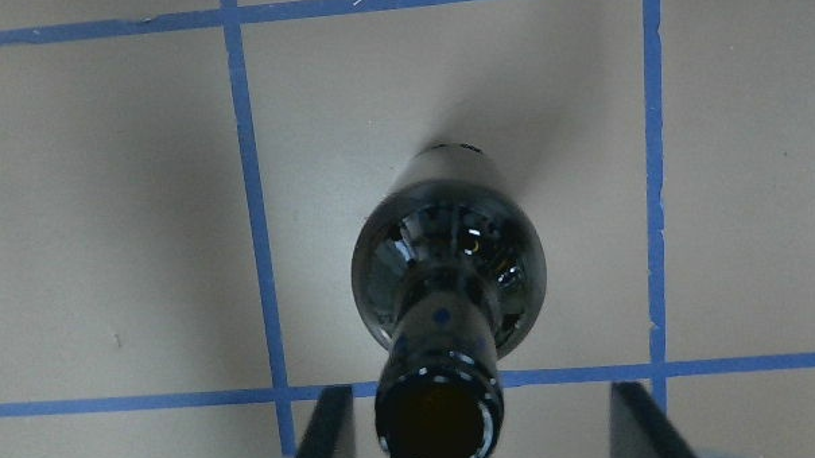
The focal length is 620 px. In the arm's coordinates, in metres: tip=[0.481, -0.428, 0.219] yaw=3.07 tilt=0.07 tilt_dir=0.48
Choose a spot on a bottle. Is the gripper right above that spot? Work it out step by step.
Bottle: at (447, 274)
Going straight down, the gripper lands at: (481, 413)
Gap right in the image: about -0.010 m
Gap up in the image: about 0.025 m
Image right, in the arm's axes = (cos(yaw), sin(yaw)) = (cos(3.07), sin(3.07)) = (-0.997, 0.072)
Image up, in the arm's axes = (-sin(yaw), cos(yaw)) = (-0.072, -0.997)
Move = gap right * image right + gap up * image up = -0.010 * (-0.997, 0.072) + 0.025 * (-0.072, -0.997) = (0.008, -0.026) m
Goal = tip + move = (0.481, -0.428) + (0.008, -0.026) = (0.489, -0.454) m
Distance to move = sqrt(0.008^2 + (-0.026)^2) = 0.027 m
Lined up (within 0.02 m)? 0.027 >= 0.02, so no
